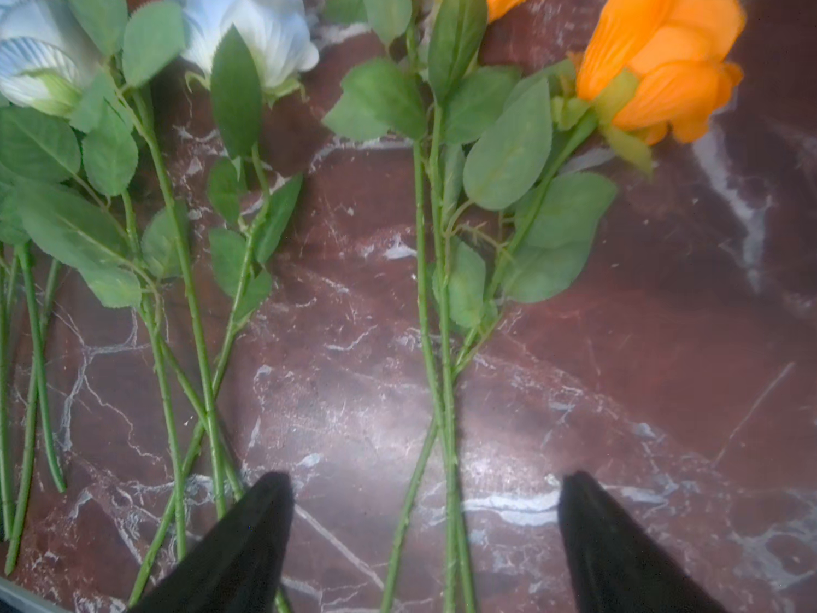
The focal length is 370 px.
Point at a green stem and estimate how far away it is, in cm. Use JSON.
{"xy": [22, 495], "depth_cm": 30.9}
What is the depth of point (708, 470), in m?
0.189
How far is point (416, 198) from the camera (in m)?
0.221
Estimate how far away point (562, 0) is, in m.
0.205
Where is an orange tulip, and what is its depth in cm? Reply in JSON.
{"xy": [670, 26], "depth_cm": 14.7}
